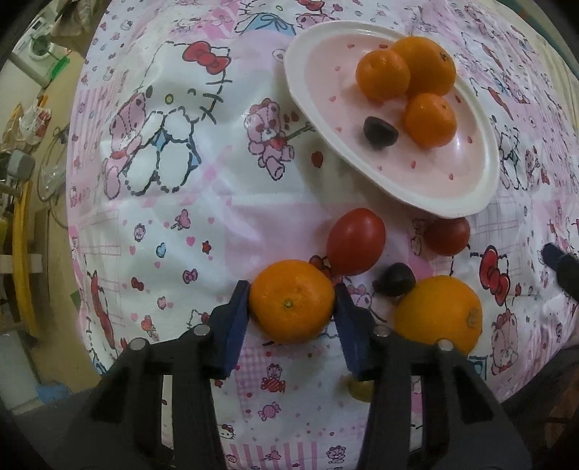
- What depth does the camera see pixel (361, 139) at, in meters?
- approx. 0.137 m
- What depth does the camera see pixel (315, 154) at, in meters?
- approx. 0.131 m
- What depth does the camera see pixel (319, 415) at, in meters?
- approx. 0.111 m
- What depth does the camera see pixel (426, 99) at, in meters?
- approx. 0.117 m
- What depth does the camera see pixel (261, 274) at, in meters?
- approx. 0.108 m
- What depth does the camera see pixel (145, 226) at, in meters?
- approx. 0.112 m
